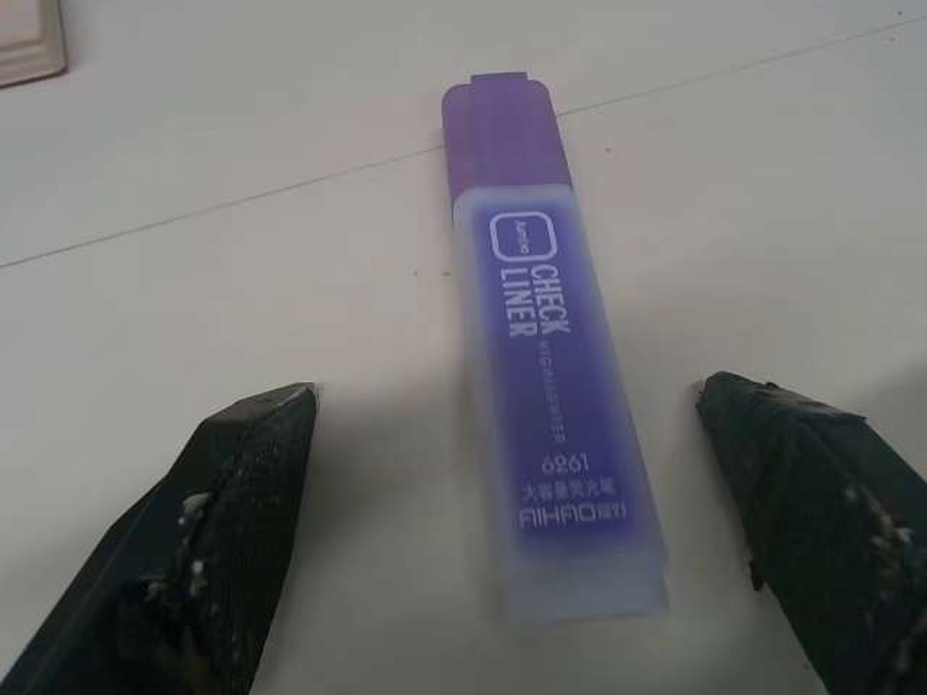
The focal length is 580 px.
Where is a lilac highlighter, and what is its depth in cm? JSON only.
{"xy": [551, 419], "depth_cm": 8.7}
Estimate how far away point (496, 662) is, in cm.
8.2
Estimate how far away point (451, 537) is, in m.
0.09
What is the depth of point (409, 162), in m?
0.14
